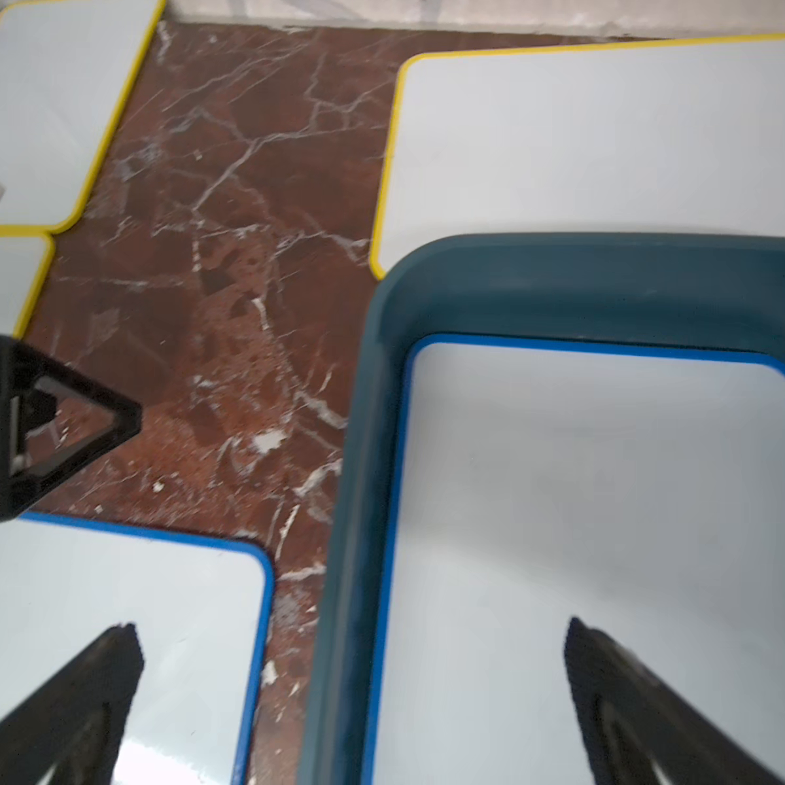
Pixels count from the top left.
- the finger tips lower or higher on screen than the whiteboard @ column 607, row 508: lower
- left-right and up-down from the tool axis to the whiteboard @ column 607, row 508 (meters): right: 0.13, down: 0.06
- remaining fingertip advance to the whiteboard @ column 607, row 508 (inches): 5
